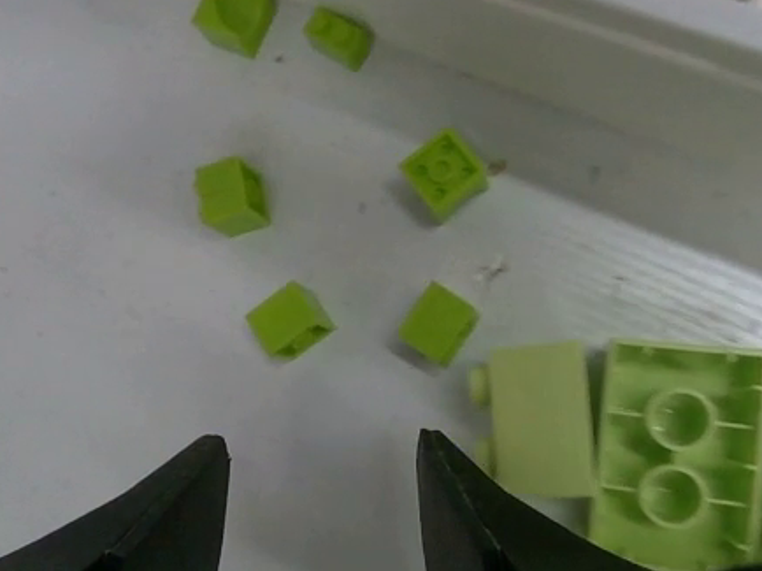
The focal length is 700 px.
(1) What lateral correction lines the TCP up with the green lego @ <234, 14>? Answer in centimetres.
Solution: 2.5 left
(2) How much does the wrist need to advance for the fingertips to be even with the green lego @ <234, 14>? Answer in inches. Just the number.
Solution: 4.5
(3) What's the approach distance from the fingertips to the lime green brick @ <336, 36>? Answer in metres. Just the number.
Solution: 0.099
